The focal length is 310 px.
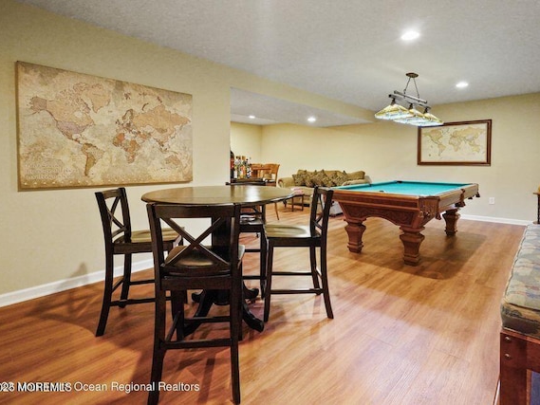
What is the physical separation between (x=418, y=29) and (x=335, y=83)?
6.44ft

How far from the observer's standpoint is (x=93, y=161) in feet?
9.24

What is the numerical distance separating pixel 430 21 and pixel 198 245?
2725mm

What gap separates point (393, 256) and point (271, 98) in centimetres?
284

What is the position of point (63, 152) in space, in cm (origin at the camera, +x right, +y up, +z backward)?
(-173, 42, -264)

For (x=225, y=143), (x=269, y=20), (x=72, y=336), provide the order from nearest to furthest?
(x=72, y=336), (x=269, y=20), (x=225, y=143)

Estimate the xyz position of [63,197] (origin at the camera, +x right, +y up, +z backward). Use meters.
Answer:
(-1.77, 0.04, -2.69)

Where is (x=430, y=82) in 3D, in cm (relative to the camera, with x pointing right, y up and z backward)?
(243, 182, -451)

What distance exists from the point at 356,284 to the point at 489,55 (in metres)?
3.03

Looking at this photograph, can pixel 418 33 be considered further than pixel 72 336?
Yes

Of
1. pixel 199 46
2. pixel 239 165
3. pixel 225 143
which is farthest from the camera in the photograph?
pixel 239 165

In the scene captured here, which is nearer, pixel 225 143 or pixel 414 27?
pixel 414 27

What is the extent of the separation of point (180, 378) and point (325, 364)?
29.6 inches

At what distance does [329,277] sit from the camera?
2940mm

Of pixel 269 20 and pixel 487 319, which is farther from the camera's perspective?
pixel 269 20

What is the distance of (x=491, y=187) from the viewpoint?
570cm

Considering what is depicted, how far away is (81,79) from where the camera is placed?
2.70m

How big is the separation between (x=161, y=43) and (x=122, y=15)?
577 mm

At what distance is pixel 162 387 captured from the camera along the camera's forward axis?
1506mm

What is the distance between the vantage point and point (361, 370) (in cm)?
159

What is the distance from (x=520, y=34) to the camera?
2807 millimetres

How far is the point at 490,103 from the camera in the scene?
5.58 m

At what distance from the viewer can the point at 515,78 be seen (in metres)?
4.23
